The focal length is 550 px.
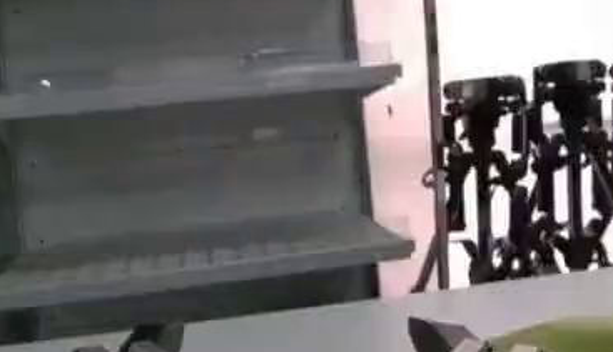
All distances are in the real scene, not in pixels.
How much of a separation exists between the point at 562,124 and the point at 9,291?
1.330 meters

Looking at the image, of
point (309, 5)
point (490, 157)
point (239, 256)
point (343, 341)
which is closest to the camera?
point (343, 341)

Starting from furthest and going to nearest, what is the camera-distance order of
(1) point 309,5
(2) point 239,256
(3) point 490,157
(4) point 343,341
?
(1) point 309,5
(3) point 490,157
(2) point 239,256
(4) point 343,341

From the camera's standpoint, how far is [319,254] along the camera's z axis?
1130 millimetres

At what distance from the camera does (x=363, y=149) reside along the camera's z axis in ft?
4.906

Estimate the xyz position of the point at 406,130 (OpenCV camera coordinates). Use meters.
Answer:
(0.274, -0.124, 1.561)

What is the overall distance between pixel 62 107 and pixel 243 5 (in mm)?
608

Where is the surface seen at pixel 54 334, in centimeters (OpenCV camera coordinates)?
(-64.0, 40.2, 133.9)

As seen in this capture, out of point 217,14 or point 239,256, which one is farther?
point 217,14

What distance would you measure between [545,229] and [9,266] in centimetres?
126.4

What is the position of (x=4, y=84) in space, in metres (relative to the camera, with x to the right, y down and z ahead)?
(-0.757, -0.231, 1.330)

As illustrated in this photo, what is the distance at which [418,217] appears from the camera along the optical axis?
1588 millimetres

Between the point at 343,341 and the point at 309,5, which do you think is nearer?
the point at 343,341

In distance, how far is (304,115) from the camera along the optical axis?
1468 millimetres

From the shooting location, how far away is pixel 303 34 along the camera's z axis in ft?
4.878

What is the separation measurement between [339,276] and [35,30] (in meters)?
1.004

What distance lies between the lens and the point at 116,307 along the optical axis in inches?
53.79

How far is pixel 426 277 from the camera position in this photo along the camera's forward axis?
1.541 metres

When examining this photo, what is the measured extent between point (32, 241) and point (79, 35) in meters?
0.533

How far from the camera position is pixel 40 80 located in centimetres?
134.4

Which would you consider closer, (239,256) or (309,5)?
(239,256)

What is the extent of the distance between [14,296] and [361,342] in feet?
2.571

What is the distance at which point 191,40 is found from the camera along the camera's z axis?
142.3cm
